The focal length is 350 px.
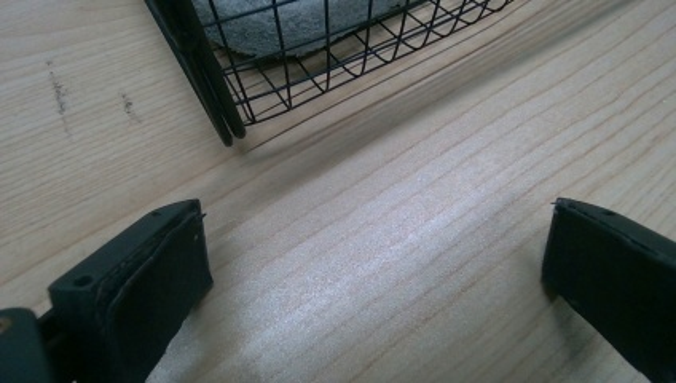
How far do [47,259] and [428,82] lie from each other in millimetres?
138

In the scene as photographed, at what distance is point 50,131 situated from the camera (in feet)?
0.40

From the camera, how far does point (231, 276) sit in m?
0.10

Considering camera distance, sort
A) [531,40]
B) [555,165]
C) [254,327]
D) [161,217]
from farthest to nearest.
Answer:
[531,40], [555,165], [254,327], [161,217]

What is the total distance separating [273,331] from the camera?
0.305 feet

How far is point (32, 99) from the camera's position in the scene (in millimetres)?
128

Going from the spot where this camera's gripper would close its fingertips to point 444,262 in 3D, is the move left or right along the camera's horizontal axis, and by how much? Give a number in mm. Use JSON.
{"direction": "right", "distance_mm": 21}

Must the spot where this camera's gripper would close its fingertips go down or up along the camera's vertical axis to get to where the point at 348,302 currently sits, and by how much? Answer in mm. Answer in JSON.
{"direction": "down", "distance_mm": 23}

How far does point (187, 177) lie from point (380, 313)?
0.07 meters

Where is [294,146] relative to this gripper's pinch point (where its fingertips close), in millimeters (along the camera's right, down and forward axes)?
(-25, -23, 5)

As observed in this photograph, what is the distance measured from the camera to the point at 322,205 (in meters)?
0.11

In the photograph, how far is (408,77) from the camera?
132mm

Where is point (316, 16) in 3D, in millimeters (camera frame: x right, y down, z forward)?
(-8, -60, 119)

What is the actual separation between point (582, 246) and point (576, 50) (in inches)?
4.01

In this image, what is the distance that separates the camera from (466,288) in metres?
0.10

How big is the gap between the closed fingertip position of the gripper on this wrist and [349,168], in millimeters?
16

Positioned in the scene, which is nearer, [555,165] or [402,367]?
[402,367]

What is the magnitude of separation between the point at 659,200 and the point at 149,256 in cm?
14.4

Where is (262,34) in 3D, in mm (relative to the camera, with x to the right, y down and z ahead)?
(-27, -55, 121)

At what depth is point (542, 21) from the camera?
0.14 metres

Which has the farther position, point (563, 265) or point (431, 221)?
point (431, 221)

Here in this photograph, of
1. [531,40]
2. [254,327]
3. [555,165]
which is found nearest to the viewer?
[254,327]

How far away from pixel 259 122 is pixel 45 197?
7.2 centimetres

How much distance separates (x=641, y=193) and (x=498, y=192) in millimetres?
46

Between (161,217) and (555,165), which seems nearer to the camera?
(161,217)

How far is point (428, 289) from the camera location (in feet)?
0.32

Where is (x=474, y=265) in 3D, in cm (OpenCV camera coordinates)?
(3.9, 2.1, 10.0)
